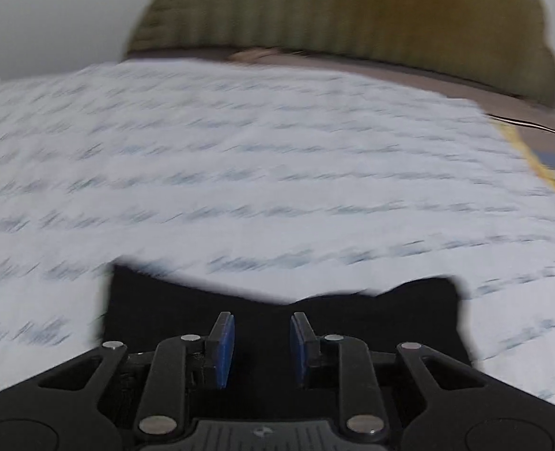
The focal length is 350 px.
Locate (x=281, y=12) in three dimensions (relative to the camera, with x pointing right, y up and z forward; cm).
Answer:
(1.9, 63.4, 91.9)

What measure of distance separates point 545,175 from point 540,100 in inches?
47.32

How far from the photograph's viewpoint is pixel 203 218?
0.344 m

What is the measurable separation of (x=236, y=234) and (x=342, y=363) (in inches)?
10.08

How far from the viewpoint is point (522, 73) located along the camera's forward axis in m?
1.249

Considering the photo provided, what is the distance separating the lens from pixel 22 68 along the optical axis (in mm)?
814

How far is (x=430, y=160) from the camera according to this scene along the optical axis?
20.20 inches

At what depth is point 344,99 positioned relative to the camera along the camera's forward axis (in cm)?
62.1

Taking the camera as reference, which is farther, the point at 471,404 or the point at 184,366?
the point at 184,366

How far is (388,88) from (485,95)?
2.372ft

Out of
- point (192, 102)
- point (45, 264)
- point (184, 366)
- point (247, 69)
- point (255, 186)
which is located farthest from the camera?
point (247, 69)

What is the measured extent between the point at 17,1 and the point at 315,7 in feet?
2.972

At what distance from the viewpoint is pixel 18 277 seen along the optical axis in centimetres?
25.3

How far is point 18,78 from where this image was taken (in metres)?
0.829

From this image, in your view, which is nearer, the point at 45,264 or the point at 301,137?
the point at 45,264

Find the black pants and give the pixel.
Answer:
(280,324)

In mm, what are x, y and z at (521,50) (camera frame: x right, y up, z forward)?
(1099, 795, 1166)

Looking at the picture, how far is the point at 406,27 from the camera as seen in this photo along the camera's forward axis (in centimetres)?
102.4
